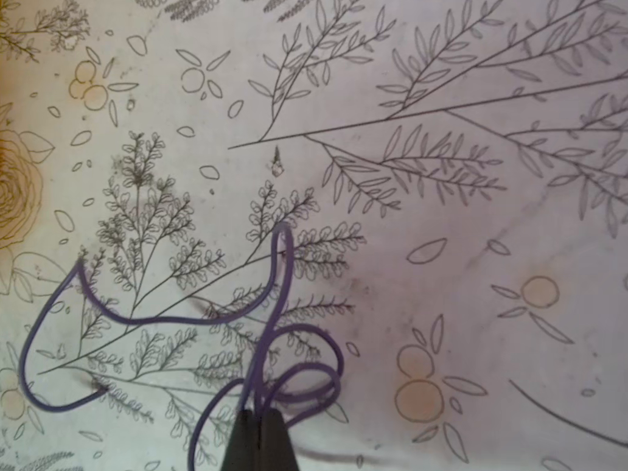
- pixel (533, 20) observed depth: 11.7 cm
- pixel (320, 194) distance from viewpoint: 12.5 cm
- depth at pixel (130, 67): 13.0 cm
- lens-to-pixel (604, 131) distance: 11.6 cm
